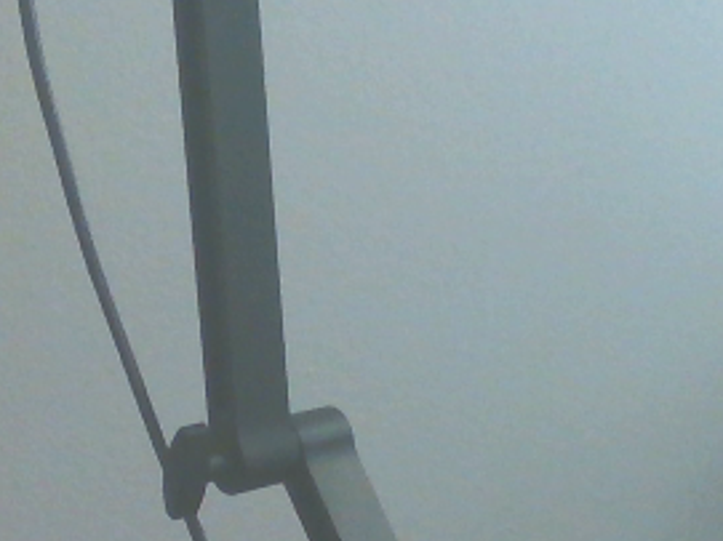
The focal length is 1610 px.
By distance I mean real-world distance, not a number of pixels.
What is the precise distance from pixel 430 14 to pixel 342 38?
59 millimetres

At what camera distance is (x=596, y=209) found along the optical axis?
1.07 meters

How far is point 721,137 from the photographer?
3.632ft

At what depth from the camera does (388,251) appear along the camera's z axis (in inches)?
38.71

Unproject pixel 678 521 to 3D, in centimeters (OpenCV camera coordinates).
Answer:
(23.4, 18.7, 121.4)

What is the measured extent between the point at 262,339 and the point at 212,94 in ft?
0.34

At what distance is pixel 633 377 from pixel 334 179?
0.31 m

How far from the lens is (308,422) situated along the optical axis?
67.7cm

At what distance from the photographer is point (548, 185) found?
1037 mm

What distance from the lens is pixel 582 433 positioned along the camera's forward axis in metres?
1.13

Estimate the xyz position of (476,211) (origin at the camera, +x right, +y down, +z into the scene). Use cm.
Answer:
(7.0, -3.6, 101.2)

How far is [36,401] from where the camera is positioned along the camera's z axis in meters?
0.89

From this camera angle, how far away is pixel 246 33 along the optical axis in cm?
61.7

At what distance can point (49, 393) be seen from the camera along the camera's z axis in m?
0.89

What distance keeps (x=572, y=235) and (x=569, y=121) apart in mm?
78

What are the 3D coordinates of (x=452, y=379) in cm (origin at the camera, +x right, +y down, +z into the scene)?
(5.8, 7.1, 104.5)
